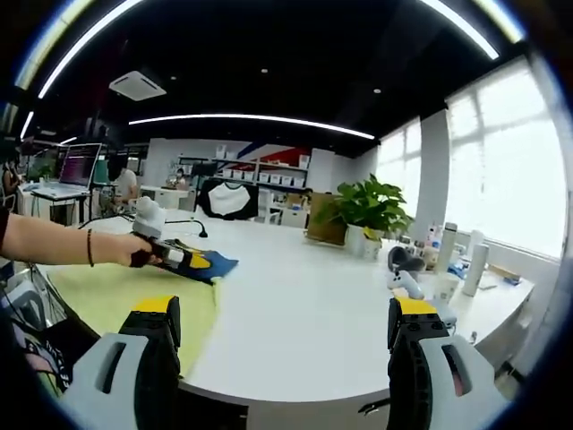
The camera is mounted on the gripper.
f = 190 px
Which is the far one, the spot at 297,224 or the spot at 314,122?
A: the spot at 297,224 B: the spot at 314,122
B
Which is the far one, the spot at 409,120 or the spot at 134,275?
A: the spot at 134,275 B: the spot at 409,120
B
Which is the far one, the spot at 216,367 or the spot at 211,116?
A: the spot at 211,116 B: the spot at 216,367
A
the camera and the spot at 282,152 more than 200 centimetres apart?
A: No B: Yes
B
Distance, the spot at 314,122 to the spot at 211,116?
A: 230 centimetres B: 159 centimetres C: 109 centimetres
A
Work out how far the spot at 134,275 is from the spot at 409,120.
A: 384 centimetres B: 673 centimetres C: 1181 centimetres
A
